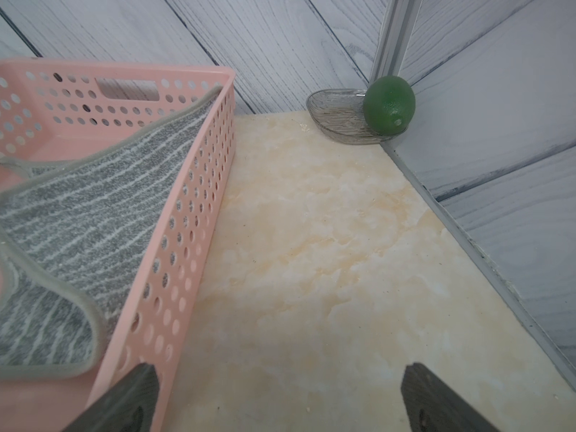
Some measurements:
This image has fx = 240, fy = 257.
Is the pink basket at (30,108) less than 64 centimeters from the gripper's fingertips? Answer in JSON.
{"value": true}

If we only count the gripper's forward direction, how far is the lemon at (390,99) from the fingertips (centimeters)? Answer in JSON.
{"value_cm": 28.0}

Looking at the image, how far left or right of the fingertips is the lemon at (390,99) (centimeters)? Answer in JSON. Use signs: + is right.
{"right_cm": 12.9}

